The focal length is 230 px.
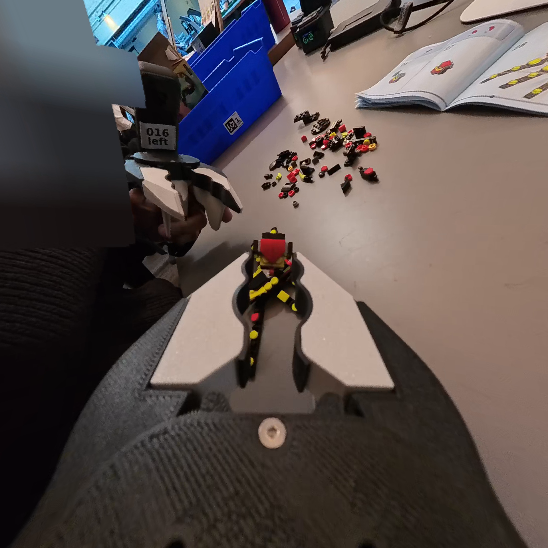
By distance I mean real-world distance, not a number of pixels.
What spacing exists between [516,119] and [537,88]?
0.087ft

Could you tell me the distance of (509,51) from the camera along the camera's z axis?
225 millimetres

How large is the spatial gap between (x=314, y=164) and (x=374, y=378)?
314mm

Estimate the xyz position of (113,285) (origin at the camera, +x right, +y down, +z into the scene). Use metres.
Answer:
(-0.227, 0.016, 0.325)

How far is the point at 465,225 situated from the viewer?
0.562 ft

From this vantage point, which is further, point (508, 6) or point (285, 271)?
point (508, 6)

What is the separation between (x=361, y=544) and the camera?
0.037m

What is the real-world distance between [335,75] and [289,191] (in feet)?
0.965

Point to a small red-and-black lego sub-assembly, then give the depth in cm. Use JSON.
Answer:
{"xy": [272, 249], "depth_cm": 14.8}

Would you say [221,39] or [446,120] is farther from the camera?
[221,39]

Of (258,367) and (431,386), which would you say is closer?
(431,386)

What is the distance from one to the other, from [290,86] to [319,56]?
96 millimetres

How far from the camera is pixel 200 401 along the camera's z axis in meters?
0.064

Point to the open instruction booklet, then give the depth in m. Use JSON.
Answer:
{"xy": [462, 71], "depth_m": 0.236}

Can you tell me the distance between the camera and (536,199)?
0.506ft

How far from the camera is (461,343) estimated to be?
138 millimetres

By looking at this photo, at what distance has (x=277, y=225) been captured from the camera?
11.66 inches

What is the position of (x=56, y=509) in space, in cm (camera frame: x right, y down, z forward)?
(-4.0, 4.4, 4.3)

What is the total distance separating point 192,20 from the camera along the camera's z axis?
4.185 meters
